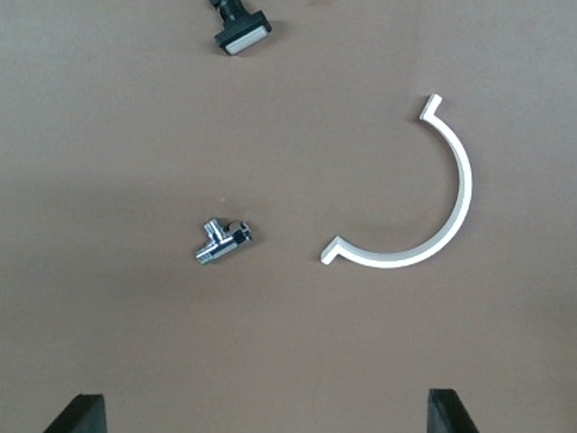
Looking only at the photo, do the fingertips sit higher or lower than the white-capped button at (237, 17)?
Lower.
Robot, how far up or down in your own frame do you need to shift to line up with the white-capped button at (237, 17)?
Up 199 mm.
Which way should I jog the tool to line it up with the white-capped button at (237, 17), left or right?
Left.
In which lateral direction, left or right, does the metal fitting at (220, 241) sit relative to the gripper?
Left.
